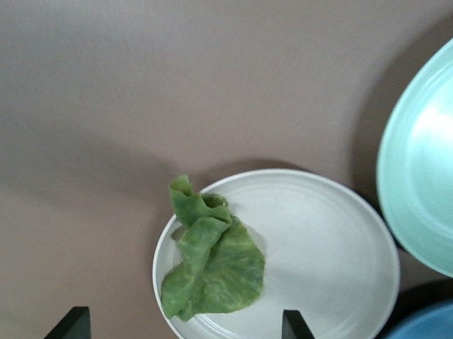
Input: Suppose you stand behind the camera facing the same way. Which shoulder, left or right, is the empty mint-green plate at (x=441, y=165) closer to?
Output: right
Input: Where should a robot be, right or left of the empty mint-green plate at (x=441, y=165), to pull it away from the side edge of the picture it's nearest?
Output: left
